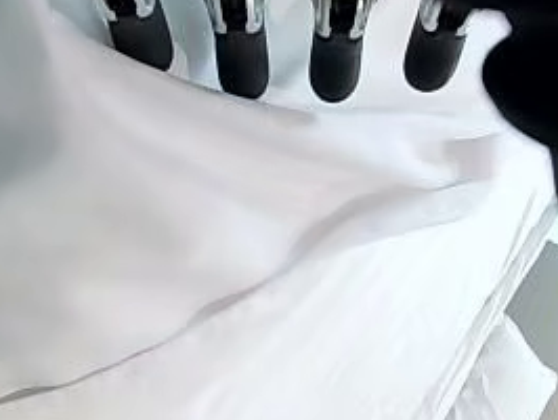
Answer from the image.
What distance is the point at 93,78 from the camera at in meters? Answer: 0.152
i need the depth for the point at 1,198
Give it in meters. Answer: 0.155
Which has the larger distance to the camera, the point at 338,87 or the point at 15,290? Answer: point at 338,87
